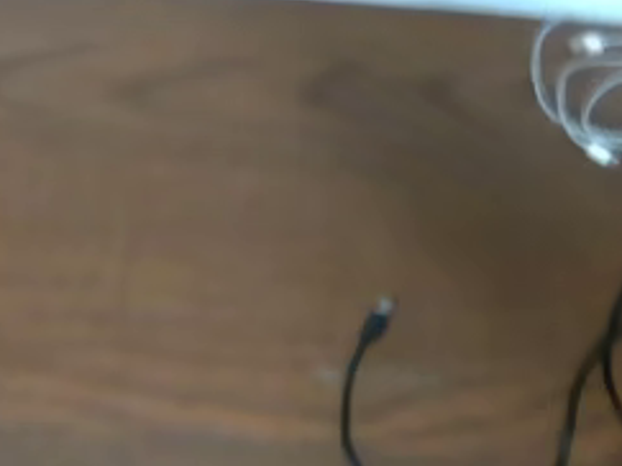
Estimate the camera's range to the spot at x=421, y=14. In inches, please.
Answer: 26.1
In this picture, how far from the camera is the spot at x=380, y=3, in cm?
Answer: 66.5
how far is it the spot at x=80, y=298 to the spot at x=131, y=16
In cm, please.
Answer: 23.3
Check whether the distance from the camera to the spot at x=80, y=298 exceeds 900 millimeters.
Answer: no
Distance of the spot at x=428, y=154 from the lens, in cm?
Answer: 60.8
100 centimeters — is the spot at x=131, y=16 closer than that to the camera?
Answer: yes
